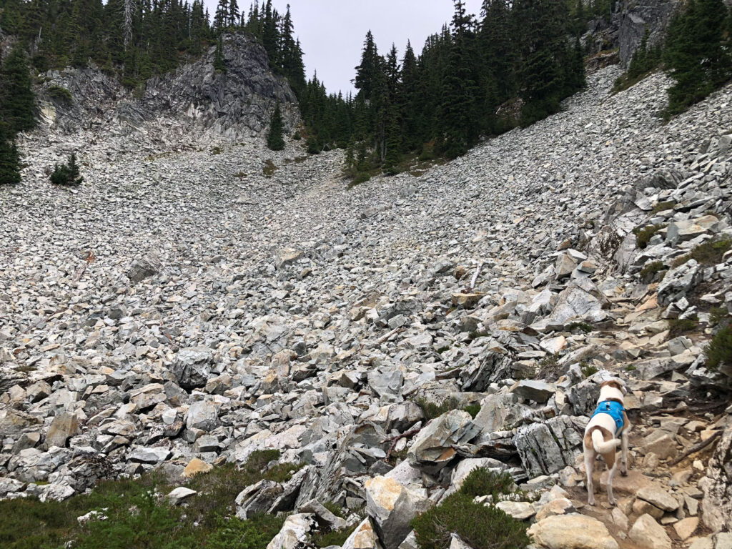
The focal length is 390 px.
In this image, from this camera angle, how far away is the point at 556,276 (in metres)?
12.3

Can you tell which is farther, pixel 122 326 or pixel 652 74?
pixel 652 74

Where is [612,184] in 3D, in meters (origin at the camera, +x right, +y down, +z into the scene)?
(10.73, -3.90, 16.91)

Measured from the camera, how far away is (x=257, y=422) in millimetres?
11242

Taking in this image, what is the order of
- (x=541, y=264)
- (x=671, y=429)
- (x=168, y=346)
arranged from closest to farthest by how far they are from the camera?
(x=671, y=429) < (x=541, y=264) < (x=168, y=346)

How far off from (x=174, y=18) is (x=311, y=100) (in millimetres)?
33747

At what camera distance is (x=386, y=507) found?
5023 millimetres

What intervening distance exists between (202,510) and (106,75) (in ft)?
230

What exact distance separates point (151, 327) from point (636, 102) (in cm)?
3578

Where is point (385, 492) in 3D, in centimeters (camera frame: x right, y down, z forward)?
(27, 295, 525)

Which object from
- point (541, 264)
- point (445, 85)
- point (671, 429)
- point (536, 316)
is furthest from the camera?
point (445, 85)

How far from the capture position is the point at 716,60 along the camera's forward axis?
2198 centimetres

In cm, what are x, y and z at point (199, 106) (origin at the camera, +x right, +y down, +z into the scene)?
(-2761, -2784, 6438)

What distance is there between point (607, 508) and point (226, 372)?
12.8m

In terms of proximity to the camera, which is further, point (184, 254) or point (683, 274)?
point (184, 254)

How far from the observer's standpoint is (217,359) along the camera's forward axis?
15.5 metres

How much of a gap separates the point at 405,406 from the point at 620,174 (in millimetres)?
15954

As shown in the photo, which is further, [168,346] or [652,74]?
[652,74]

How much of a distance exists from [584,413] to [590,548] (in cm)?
266

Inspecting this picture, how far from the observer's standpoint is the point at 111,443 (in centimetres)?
1059

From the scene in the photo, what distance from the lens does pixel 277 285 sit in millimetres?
21969

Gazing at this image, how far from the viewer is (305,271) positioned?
22.8 metres

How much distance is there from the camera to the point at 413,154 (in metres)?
49.1
